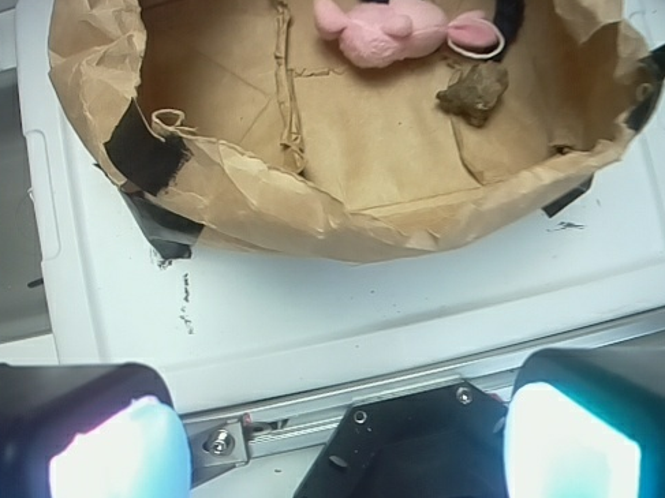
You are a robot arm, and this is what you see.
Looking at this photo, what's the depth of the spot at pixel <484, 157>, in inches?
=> It's roughly 10.6 inches from the lens.
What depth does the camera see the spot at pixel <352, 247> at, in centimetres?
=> Looks like 15.4 centimetres.
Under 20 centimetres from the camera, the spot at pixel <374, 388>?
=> no
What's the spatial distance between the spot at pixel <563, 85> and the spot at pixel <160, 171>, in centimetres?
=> I get 23.3 centimetres.
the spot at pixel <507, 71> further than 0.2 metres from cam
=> yes
